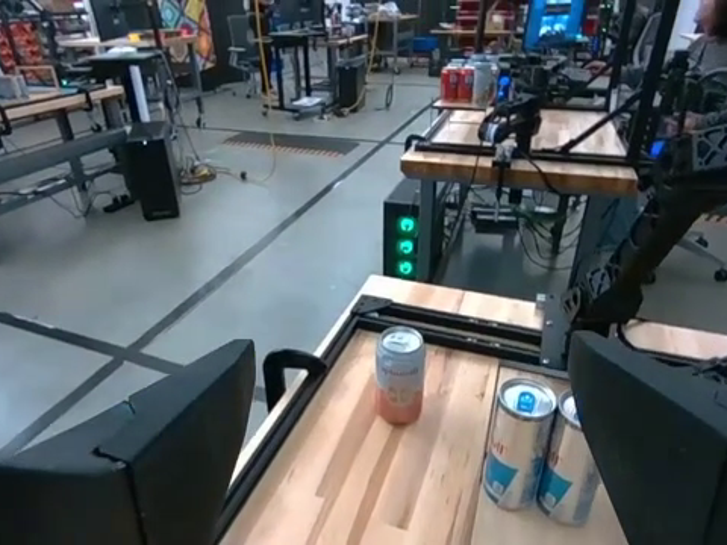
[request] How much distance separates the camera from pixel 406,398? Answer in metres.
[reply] 0.646 metres or so.
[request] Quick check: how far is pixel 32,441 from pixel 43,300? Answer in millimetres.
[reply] They're about 1104 millimetres apart.
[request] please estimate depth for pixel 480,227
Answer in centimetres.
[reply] 298.0 centimetres from the camera.
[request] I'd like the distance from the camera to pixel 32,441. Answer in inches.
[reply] 68.7 inches, roughly.
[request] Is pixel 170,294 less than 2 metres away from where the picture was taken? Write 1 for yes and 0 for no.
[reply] 0
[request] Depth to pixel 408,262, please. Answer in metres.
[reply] 2.555 metres from the camera.
